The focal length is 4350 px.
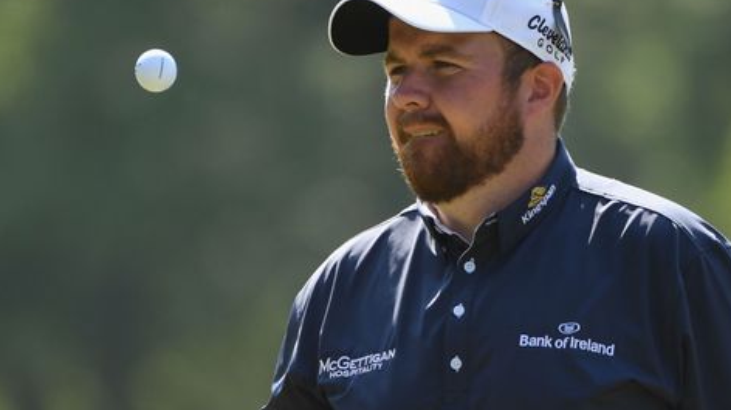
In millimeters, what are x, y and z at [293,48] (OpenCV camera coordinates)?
(-1075, -2336, 65012)

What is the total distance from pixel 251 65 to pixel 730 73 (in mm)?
7334

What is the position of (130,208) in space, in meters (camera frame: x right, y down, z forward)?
(-3.40, 0.04, 63.05)

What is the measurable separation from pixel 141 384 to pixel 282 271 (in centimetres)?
366

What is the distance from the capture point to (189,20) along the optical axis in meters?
64.0

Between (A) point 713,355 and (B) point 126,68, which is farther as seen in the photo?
(B) point 126,68

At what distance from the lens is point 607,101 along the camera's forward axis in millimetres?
63638

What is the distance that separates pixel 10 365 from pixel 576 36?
9.56m

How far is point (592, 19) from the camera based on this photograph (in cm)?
6411

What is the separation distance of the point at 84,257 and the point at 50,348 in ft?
4.65

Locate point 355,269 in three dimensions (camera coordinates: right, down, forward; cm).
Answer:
(-2, 15, 971)

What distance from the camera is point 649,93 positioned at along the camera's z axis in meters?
63.5

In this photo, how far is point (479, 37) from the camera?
9.44 metres

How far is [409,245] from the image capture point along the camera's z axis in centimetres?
962

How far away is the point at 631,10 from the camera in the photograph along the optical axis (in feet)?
212

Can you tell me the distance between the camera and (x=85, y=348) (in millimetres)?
64585

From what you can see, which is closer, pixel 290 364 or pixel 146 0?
pixel 290 364

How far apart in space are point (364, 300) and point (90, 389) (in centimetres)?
5767

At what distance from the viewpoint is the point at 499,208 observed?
933 cm

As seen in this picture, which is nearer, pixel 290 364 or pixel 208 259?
pixel 290 364

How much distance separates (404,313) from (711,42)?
5286 cm
